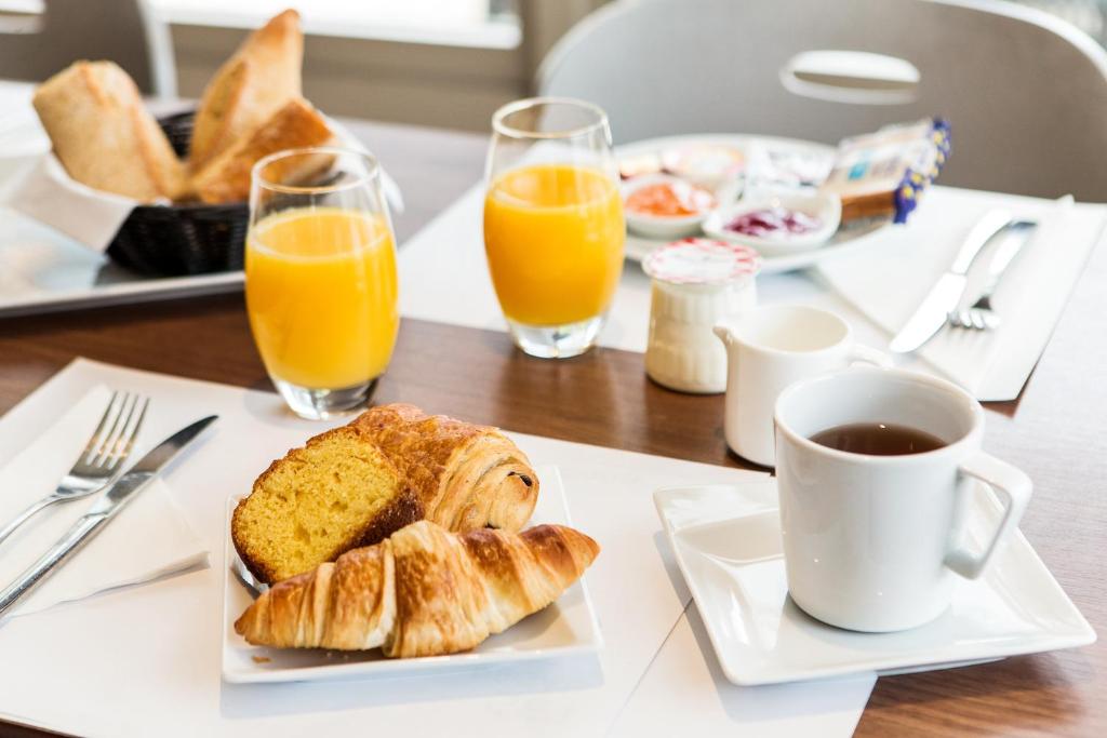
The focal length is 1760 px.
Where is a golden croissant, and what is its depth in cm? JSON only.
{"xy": [421, 590], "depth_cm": 62.8}
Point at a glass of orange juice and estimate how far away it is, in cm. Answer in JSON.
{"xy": [321, 277], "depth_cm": 80.5}
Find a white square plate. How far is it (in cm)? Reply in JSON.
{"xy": [816, 648], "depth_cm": 64.1}
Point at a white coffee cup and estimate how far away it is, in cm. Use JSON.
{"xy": [882, 500], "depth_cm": 62.2}
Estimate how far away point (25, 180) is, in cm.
95.4
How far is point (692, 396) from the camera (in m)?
0.84
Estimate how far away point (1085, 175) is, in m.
1.15
